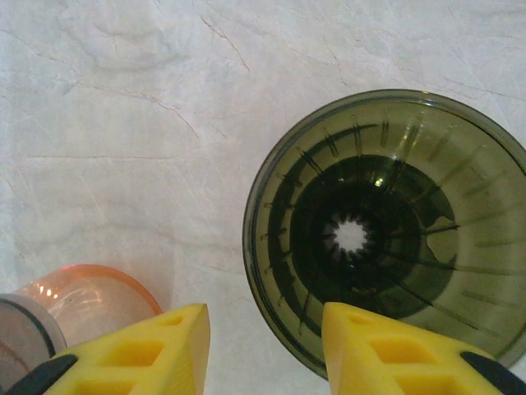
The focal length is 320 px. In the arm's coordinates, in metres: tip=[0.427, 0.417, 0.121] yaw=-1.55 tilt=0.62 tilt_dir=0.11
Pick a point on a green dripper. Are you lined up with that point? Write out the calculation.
Green dripper: pixel (386, 231)
Going straight down, the gripper lands at: (267, 309)
Offset right in the picture ~ 0.061 m
Offset up in the picture ~ 0.030 m
Picture right, in the arm's axes = (cos(yaw), sin(yaw)) = (cos(-1.55), sin(-1.55)) = (0.021, -1.000)
Picture up, in the arm's axes = (-sin(yaw), cos(yaw)) = (1.000, 0.021)
Move = offset right * picture right + offset up * picture up = 0.061 * (0.021, -1.000) + 0.030 * (1.000, 0.021) = (0.031, -0.060) m
Goal = tip + move = (0.427, 0.417) + (0.031, -0.060) = (0.458, 0.357) m
Distance to move = sqrt(0.031**2 + (-0.060)**2) = 0.068 m
Lined up (within 0.02 m)? 0.068 >= 0.02, so no
